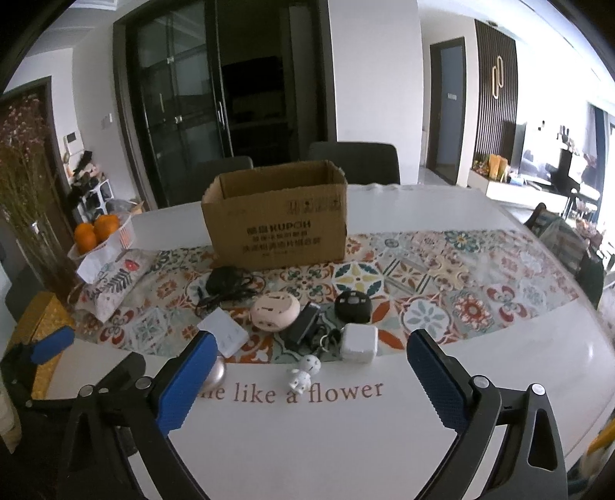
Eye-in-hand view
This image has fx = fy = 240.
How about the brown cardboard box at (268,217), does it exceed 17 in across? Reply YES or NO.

NO.

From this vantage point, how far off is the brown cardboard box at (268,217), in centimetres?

About 35.9 cm.

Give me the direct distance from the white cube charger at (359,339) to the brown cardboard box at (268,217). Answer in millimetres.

About 223 mm.

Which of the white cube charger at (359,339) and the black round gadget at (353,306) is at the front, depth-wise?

The white cube charger.

